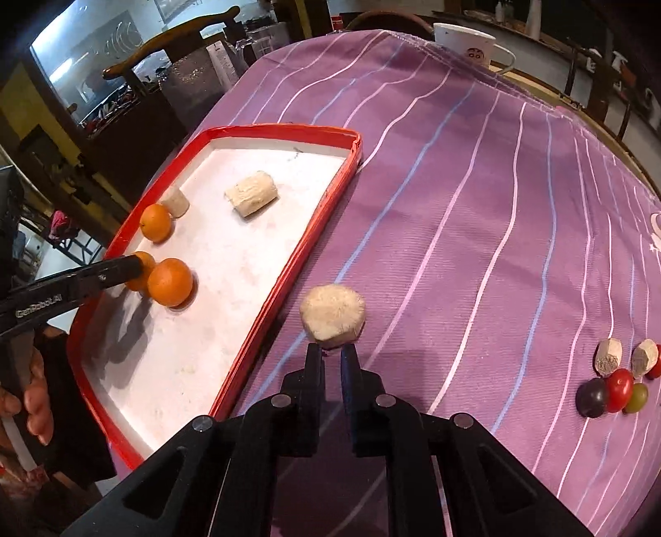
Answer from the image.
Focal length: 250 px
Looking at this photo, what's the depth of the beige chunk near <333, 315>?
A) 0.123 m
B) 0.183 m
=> A
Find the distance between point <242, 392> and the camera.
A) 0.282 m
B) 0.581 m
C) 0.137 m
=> C
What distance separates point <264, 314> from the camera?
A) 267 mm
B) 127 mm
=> B
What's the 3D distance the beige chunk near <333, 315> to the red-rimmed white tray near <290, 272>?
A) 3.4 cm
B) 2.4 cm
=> A
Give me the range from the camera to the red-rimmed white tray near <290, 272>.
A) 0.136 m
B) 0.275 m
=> A
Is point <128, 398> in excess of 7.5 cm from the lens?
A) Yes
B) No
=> A
